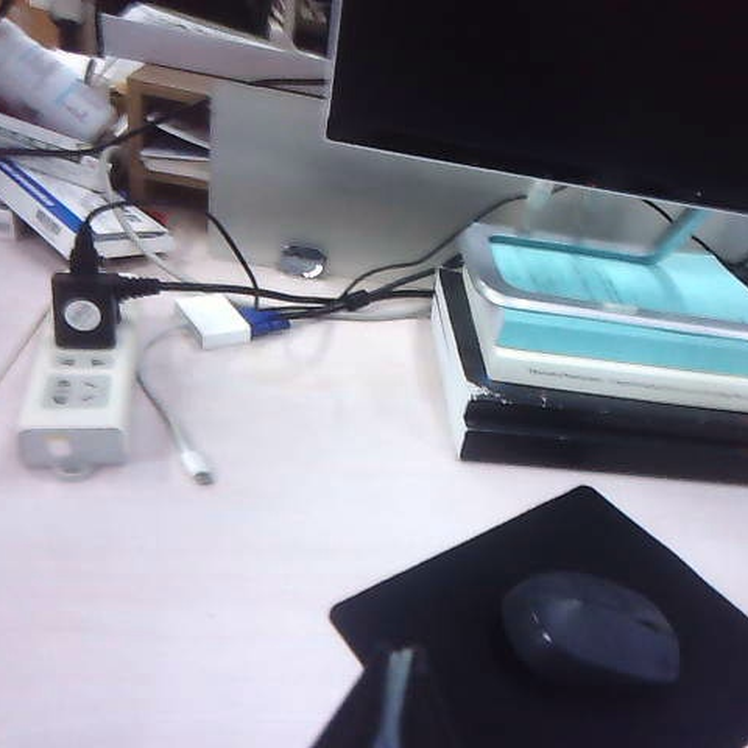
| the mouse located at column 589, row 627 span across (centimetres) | 5.9 |
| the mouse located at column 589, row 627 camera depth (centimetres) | 36.0 |
